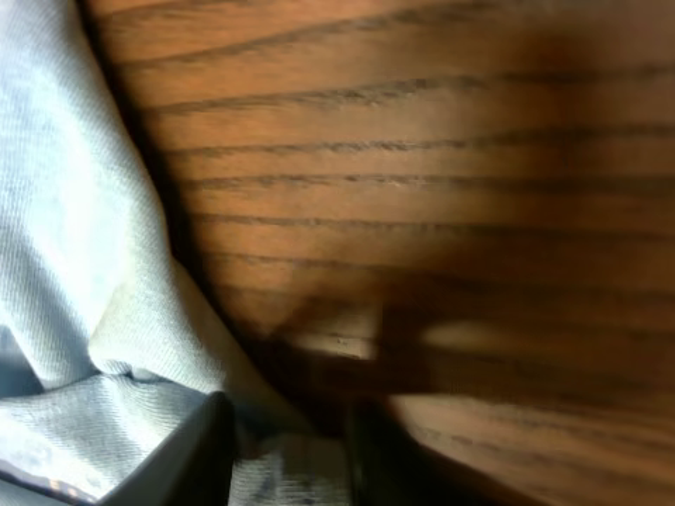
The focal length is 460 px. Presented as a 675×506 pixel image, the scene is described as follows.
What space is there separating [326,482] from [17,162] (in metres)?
0.10

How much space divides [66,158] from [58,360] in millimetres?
55

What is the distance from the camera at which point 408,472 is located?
0.06 metres

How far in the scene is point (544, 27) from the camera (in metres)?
0.07

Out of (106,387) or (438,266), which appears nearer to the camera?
(438,266)

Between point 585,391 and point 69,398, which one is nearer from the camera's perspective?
point 585,391

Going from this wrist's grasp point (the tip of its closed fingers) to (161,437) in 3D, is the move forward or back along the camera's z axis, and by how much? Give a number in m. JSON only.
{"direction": "forward", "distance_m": 0.019}

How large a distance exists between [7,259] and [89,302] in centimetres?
2.4

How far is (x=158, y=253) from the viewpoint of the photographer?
9.5cm

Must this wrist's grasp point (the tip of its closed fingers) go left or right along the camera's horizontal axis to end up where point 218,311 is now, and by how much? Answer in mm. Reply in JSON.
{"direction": "left", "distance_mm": 19}

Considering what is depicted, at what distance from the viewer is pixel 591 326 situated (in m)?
0.09

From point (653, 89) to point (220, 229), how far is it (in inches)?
3.22

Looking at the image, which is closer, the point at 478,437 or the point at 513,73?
the point at 513,73

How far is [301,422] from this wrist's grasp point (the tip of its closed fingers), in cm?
1.7

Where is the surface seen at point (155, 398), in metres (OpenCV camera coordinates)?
(-0.046, 0.037, 0.111)

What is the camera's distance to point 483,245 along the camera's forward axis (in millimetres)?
88

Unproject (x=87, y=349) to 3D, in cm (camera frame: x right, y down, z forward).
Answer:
(-6.7, 2.6, 11.5)

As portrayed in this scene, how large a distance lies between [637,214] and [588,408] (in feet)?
0.13

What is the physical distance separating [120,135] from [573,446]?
4.48 inches

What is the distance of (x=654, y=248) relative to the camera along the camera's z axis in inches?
3.21

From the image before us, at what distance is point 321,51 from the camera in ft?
0.28

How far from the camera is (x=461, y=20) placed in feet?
0.25

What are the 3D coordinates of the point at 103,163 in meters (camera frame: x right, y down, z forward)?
(-0.050, -0.019, 0.092)

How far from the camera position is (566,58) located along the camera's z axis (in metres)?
0.07

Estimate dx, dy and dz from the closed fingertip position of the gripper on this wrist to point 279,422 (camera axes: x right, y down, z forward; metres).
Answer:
(-0.003, 0.005, 0.012)
